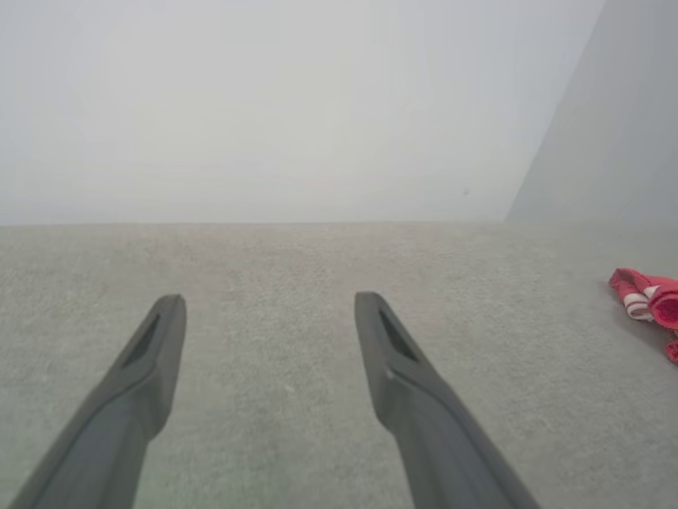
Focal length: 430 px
Which lies at a shorter distance from the camera: the spot at <495, 237> or the spot at <334, 270>? spot at <334, 270>
Work out whether the spot at <302, 414> or the spot at <59, 90> is the more distant one. spot at <59, 90>
Tell me the distance from the viewpoint to the spot at <193, 468>. (in meters) Round it. Digits only. 0.14
I'd like the distance from the camera to the spot at <59, 331>. (in meters) Round it. Digits only. 0.18
Any idea how far the spot at <96, 327> is from the spot at <495, 237> in meters? Round it. Digits only. 0.31
depth from camera for the spot at <96, 327>
(in meters) Round it. Digits only. 0.18
